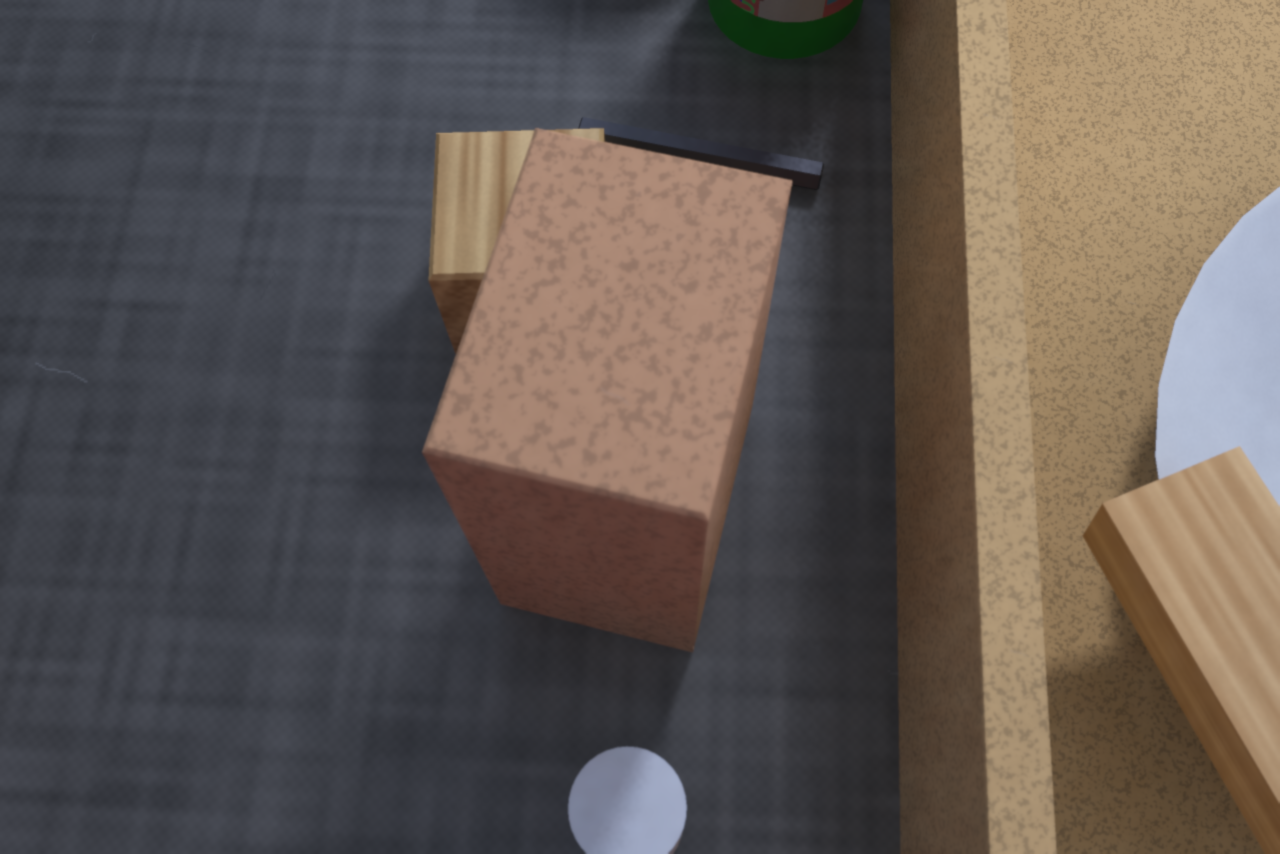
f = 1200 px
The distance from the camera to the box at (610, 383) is 190mm.
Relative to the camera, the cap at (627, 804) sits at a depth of 230mm.
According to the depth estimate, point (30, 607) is 280mm from the camera.
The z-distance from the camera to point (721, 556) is 281mm.
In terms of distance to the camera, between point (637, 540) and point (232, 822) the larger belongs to point (232, 822).
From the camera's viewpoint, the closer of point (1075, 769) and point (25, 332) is point (1075, 769).
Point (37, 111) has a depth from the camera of 334mm.
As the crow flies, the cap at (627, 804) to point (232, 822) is 93mm.
